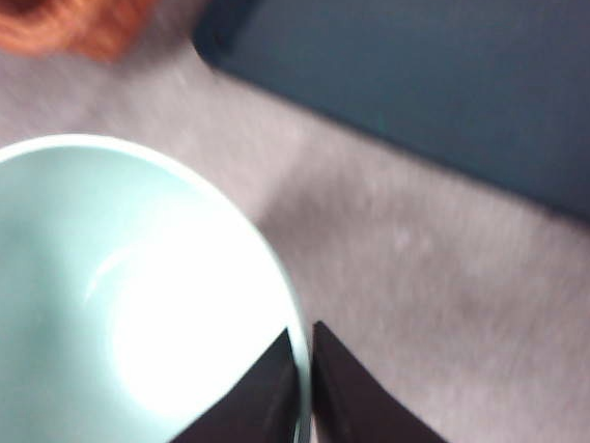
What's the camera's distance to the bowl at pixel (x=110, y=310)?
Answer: 0.165 m from the camera.
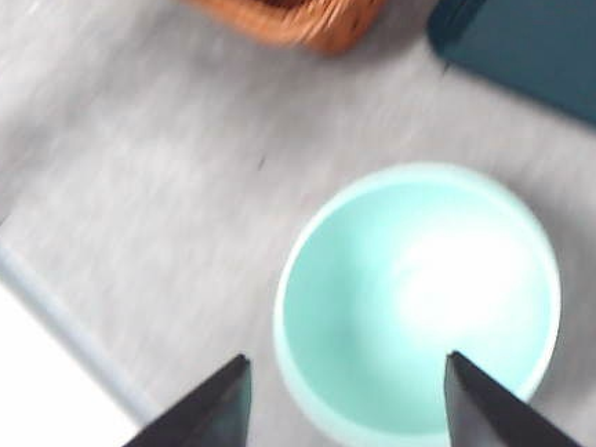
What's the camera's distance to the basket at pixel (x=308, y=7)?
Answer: 0.322 m from the camera.
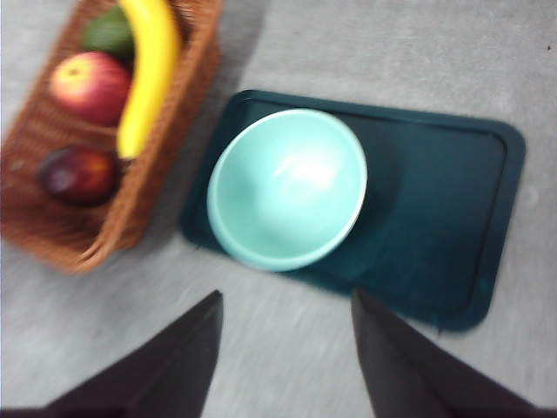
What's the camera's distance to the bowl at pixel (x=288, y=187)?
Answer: 0.343 m from the camera.
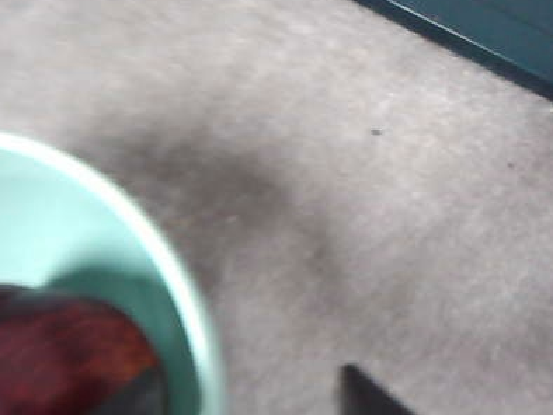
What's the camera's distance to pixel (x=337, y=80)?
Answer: 0.173 m from the camera.
